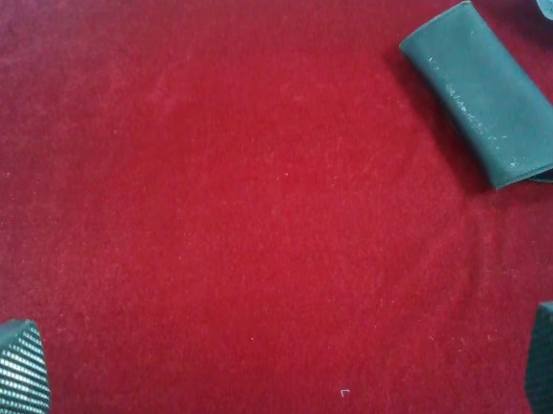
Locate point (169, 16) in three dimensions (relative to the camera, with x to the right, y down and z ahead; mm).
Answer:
(-99, -176, 548)

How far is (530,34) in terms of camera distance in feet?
1.76

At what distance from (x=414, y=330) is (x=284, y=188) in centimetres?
13.9

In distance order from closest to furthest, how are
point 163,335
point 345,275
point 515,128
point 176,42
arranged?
point 163,335
point 345,275
point 515,128
point 176,42

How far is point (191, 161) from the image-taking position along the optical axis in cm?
45.3

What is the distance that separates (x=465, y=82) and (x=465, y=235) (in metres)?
0.12

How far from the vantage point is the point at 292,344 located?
37.1cm

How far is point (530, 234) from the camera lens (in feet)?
1.37

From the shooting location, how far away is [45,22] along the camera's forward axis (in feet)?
1.78

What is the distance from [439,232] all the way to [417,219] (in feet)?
0.06

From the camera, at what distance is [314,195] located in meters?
0.44

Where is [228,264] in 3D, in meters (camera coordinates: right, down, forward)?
(-0.033, 0.040, 0.403)

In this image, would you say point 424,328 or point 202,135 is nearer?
point 424,328

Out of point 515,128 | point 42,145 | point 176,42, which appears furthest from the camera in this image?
point 176,42

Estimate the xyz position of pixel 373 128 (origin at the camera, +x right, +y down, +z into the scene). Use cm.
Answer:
(7.8, -6.3, 47.3)

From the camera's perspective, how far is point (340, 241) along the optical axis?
414 millimetres

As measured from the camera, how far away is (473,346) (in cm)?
37.2

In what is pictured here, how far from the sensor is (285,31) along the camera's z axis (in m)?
0.54

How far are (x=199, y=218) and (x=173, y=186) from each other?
0.04m

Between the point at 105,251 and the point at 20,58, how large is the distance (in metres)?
0.22

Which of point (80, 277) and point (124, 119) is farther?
point (124, 119)

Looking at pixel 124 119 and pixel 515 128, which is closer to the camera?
pixel 515 128

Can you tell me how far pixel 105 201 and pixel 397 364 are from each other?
235mm
